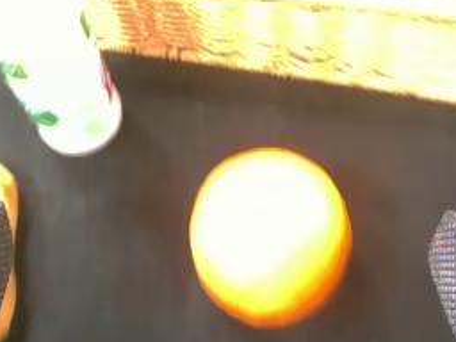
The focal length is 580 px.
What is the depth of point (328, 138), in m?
0.319
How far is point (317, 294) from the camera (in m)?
0.247
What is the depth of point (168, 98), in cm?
34.8
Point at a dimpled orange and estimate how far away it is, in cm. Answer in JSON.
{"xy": [271, 225], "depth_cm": 23.4}
